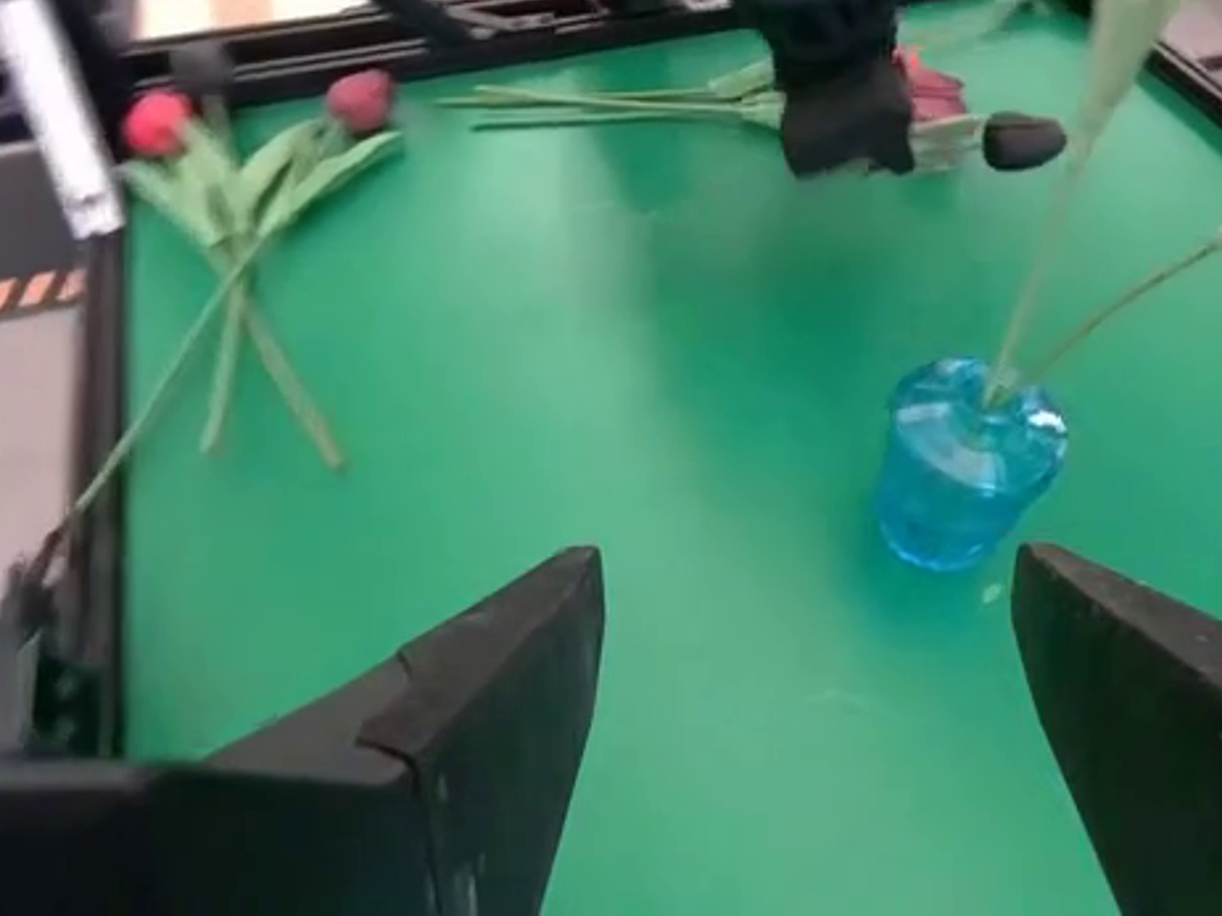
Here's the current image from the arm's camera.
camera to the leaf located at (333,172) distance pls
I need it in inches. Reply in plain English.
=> In camera coordinates, the leaf located at (333,172) has a depth of 20.2in.
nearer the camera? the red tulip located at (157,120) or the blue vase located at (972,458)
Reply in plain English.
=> Out of the red tulip located at (157,120) and the blue vase located at (972,458), closest to the camera is the blue vase.
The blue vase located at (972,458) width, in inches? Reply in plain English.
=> The physical width of the blue vase located at (972,458) comes out to 2.3in.
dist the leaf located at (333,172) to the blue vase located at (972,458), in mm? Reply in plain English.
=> Taking depth into account, the leaf located at (333,172) and the blue vase located at (972,458) are 419mm apart.
